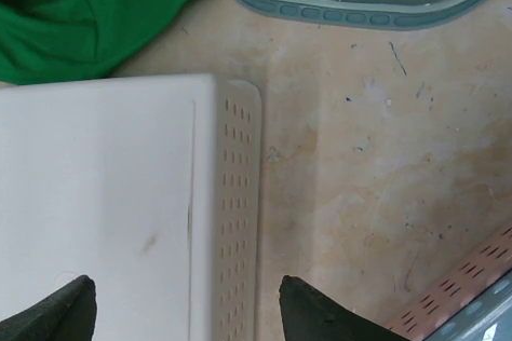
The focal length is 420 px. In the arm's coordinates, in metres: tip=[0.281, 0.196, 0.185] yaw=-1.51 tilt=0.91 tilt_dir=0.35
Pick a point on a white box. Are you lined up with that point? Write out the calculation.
White box: at (82, 234)
Going straight down, the gripper lands at: (273, 250)
Offset right in the image ≈ -0.104 m
Offset up in the image ≈ 0.012 m
Image right, in the arm's axes = (cos(yaw), sin(yaw)) = (cos(-1.51), sin(-1.51)) = (0.061, -0.998)
Image up, in the arm's axes = (-sin(yaw), cos(yaw)) = (0.998, 0.061)
Move = offset right × image right + offset up × image up = -0.104 × (0.061, -0.998) + 0.012 × (0.998, 0.061) = (0.006, 0.105) m
Target = tip + move = (0.281, 0.196) + (0.006, 0.105) = (0.287, 0.301) m
Distance to move = √(0.006² + 0.105²) = 0.105 m
Lined up (within 0.02 m)? 0.105 ≥ 0.02, so no
